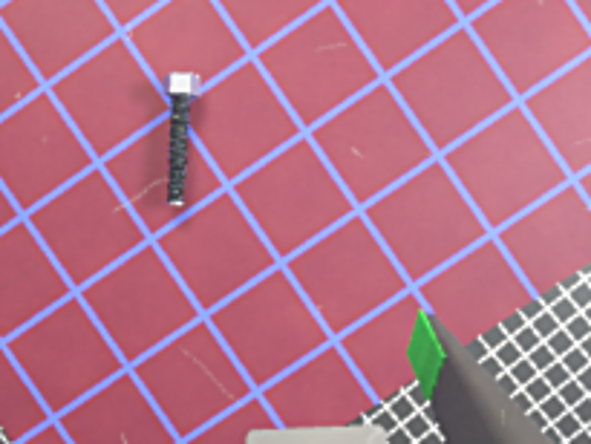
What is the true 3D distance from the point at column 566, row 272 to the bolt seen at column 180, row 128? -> 15.8cm
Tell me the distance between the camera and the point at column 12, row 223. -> 22.8cm
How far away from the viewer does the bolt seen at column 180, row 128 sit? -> 22.8cm
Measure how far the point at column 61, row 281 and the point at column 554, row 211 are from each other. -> 19.3cm
